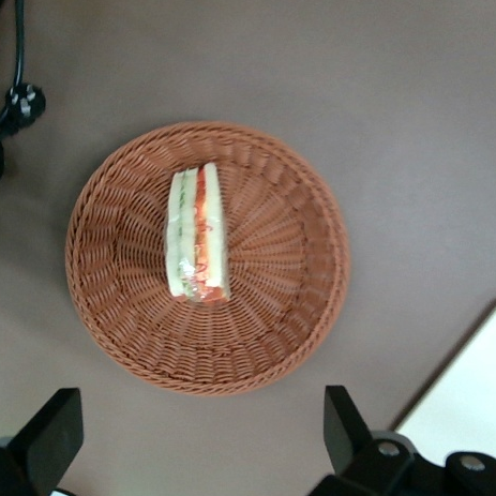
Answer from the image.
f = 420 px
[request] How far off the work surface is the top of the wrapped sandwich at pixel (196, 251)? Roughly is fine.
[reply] approximately 126 mm
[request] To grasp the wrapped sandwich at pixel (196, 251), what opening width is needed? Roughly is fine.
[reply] approximately 54 mm
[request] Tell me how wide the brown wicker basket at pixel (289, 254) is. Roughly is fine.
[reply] approximately 291 mm
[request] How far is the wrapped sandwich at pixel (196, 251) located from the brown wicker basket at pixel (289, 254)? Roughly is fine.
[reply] approximately 135 mm
